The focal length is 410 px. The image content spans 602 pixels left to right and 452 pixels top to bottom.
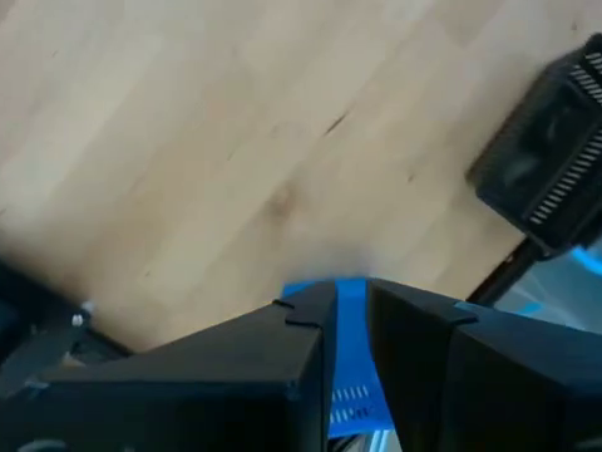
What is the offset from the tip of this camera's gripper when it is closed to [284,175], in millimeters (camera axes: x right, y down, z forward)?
(-28, -68, 271)

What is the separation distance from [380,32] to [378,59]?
0.02 metres

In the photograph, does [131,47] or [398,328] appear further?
[131,47]

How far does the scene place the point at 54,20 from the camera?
30.9 cm

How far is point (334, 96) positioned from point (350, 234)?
0.14 metres

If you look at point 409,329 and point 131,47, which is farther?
point 131,47

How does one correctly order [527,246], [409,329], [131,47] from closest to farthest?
[409,329], [131,47], [527,246]

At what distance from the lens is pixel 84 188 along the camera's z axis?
13.65 inches

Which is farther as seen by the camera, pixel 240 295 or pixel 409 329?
pixel 240 295

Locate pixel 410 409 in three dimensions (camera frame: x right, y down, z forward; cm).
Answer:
(1.9, 3.1, 6.8)

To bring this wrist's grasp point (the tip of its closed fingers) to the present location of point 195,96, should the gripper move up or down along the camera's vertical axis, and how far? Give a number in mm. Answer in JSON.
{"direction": "up", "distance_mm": 130}

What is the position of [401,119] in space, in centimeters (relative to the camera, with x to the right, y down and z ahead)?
(9.7, -10.2, 38.9)

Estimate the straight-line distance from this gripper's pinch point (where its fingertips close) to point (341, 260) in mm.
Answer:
312

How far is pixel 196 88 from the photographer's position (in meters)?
0.34

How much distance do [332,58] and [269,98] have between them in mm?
67

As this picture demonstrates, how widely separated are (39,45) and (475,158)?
40.0 cm

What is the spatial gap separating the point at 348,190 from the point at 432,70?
5.38 inches

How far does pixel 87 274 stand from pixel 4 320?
2.73 inches

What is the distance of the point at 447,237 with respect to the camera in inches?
17.26

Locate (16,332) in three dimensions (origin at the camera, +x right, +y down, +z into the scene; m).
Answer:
(-0.234, 0.088, 0.335)

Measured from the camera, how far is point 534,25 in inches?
15.02

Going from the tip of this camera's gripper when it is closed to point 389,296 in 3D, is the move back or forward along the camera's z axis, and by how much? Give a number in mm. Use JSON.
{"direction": "back", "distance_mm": 24}

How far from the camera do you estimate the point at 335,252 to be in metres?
0.41

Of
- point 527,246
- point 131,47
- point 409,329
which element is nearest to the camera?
point 409,329

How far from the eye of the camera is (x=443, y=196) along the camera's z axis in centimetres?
42.3

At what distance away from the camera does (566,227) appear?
1.191 feet

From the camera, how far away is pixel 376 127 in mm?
387
